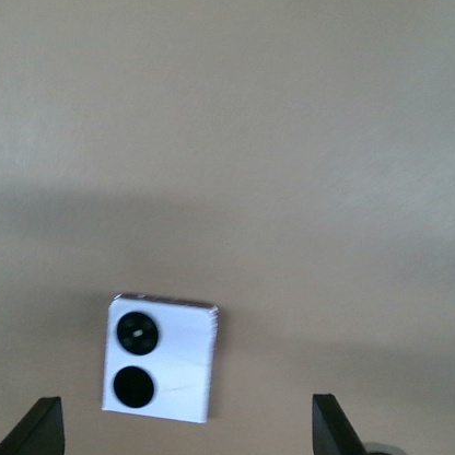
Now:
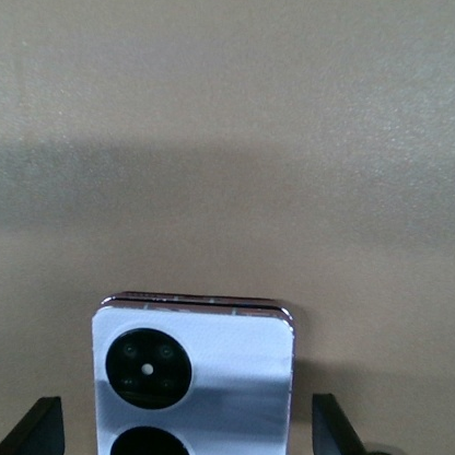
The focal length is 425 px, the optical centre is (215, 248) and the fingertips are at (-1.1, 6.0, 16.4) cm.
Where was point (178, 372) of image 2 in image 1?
[153, 336]
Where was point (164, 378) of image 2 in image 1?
[145, 339]
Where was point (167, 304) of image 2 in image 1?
[152, 299]
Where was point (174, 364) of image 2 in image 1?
[151, 332]
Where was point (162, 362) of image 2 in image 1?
[145, 330]
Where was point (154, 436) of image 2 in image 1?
[137, 371]
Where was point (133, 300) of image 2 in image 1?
[133, 295]
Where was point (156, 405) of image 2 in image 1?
[140, 353]
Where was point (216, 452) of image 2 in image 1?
[169, 382]
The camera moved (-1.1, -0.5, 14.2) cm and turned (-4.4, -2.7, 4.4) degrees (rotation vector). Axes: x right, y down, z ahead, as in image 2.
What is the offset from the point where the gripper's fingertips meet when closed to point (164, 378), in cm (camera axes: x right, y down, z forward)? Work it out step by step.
In image 1: (145, 339)
Lens distortion: small
Corrected for the turn = (145, 339) rotated by (4.4, 2.7, -4.4) degrees = (172, 309)
Disparity in y = 309 − 378 = -69 px
Pixels from centre = 309 − 248 = 61 px
Depth = (focal length × move down − pixels from centre × move ahead) ÷ disparity = (425 × (-0.5) − 61 × 14.2) ÷ (-69) = (-212.5 − 866.2) ÷ (-69) = -1078.7 ÷ (-69) = 15.6 cm
Right of the camera = (x − centre x) × depth ÷ focal length = (164 − 215) × 15.6 ÷ 425 = -1.9 cm
Down from the camera = (y − centre y) × depth ÷ focal length = (378 − 248) × 15.6 ÷ 425 = 4.8 cm
From the fingertips = (right, down, depth) − fingertips = (-1.9, 4.8, 15.6) − (-1.1, 6.0, 16.4) = (-0.8, -1.2, -0.8) cm
Would the fingertips close on that exact spot? maybe
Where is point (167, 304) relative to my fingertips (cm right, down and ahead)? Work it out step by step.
In image 1: (152, 299)
Lens distortion: small
Corrected for the turn = (152, 299) rotated by (4.4, 2.7, -4.4) degrees = (175, 270)
Disparity in y = 270 − 304 = -34 px
Pixels from centre = 270 − 248 = 22 px
Depth = (focal length × move down − pixels from centre × move ahead) ÷ disparity = (425 × (-0.5) − 22 × 14.2) ÷ (-34) = (-212.5 − 312.4) ÷ (-34) = -524.9 ÷ (-34) = 15.4 cm
Right of the camera = (x − centre x) × depth ÷ focal length = (167 − 215) × 15.4 ÷ 425 = -1.7 cm
Down from the camera = (y − centre y) × depth ÷ focal length = (304 − 248) × 15.4 ÷ 425 = 2.0 cm
From the fingertips = (right, down, depth) − fingertips = (-1.7, 2.0, 15.4) − (-1.1, 6.0, 16.4) = (-0.6, -4.0, -1.0) cm
Would the fingertips close on that exact spot? no
